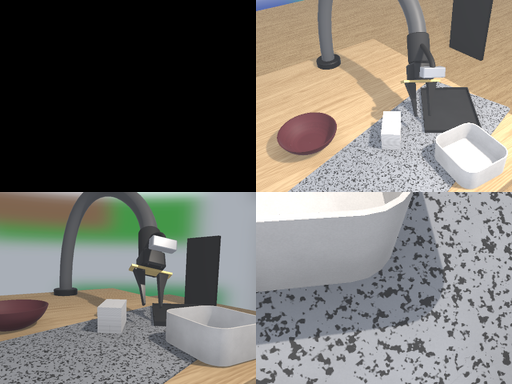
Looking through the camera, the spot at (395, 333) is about 16.5cm away.
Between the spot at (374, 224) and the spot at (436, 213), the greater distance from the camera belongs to the spot at (436, 213).
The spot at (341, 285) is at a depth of 17.1cm.
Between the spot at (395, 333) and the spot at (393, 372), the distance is 1.8cm.
